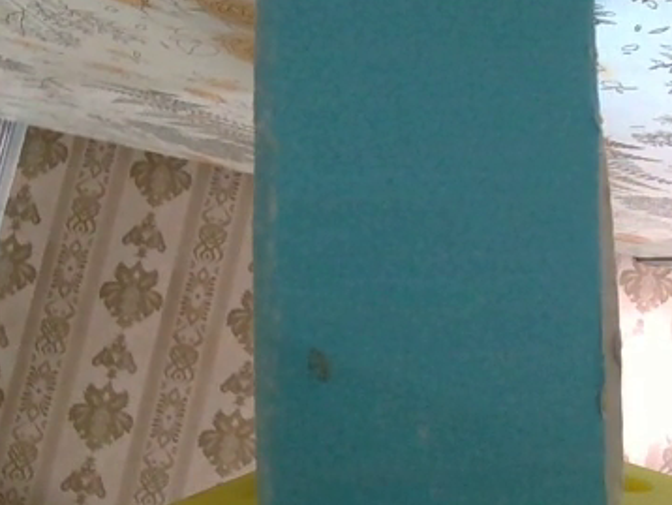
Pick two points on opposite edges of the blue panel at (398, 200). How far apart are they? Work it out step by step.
Actual span ≈ 2.6 cm
Opposite edges: (256, 200), (605, 200)
Apparent span = 605 - 256 = 349 px
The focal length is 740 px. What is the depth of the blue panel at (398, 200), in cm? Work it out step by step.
Depth = focal length * actual span / apparent span = 740 * 2.6 / 349 = 5.5 cm
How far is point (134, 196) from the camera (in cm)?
81.2
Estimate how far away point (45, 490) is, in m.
0.779
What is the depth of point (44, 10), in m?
0.251
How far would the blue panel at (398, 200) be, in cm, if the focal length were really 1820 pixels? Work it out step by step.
Depth = focal length * actual span / apparent span = 1820 * 2.6 / 349 = 13.6 cm
